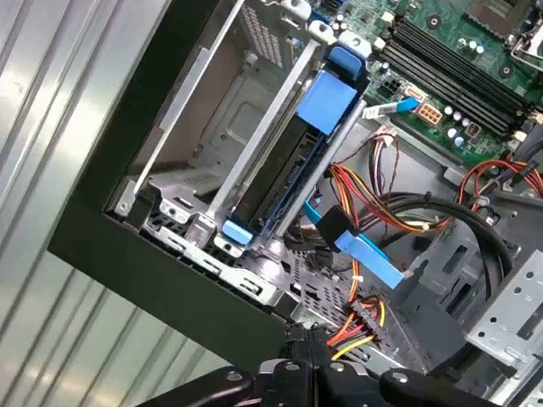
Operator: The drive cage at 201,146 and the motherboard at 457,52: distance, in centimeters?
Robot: 24.2 cm
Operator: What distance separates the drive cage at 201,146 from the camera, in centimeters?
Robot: 34.1 cm
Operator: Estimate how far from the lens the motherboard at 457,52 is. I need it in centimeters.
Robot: 30.1 cm
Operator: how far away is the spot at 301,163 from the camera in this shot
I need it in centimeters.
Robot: 19.1 cm
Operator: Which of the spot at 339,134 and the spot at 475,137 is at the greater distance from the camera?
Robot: the spot at 475,137
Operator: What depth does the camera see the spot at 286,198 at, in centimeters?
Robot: 20.0 cm
